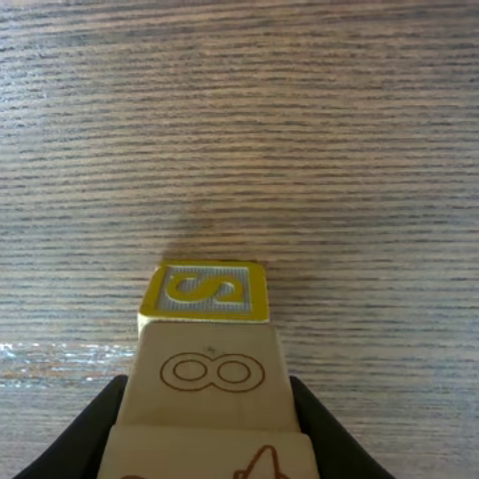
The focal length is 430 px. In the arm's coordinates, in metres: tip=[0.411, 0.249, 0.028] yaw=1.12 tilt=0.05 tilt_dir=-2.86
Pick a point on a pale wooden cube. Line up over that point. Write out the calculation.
Pale wooden cube: at (151, 453)
Spot straight below the gripper: (212, 306)
Error right in the image: about -0.007 m
Error up in the image: about 0.014 m, ignoring height (the point only appears below the landing spot because of the viewpoint)
Image right, in the arm's axes = (cos(yaw), sin(yaw)) = (cos(1.12), sin(1.12)) = (0.436, 0.900)
Image up, in the arm's axes = (-sin(yaw), cos(yaw)) = (-0.900, 0.436)
Move = error right * image right + error up * image up = -0.007 * (0.436, 0.900) + 0.014 * (-0.900, 0.436) = (-0.016, 0.000) m
Target = tip + move = (0.411, 0.249) + (-0.016, 0.000) = (0.395, 0.249) m
Length of the move = sqrt((-0.016)^2 + 0.000^2) = 0.016 m
Lined up to begin with (within 0.02 m)? 0.016 < 0.02, so yes
